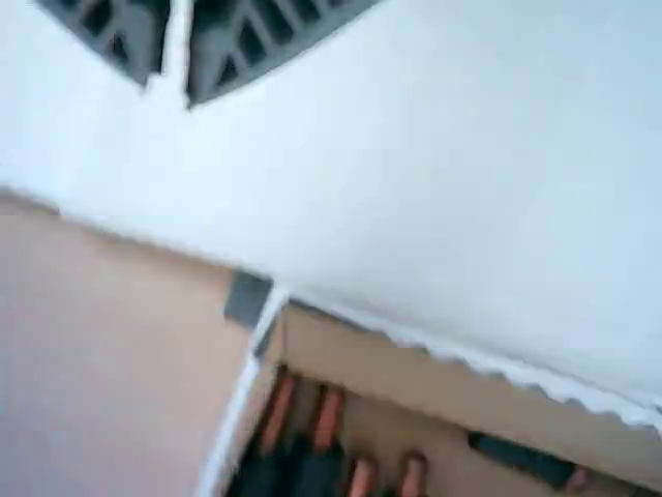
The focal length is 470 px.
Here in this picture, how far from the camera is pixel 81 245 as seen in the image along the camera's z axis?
1.163 ft

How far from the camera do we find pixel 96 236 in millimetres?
357

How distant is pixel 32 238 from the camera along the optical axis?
0.355 meters

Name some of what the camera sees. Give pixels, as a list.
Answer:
- box wall (414, 374)

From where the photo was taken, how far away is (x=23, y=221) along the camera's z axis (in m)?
0.358

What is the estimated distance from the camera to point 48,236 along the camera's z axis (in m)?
0.355
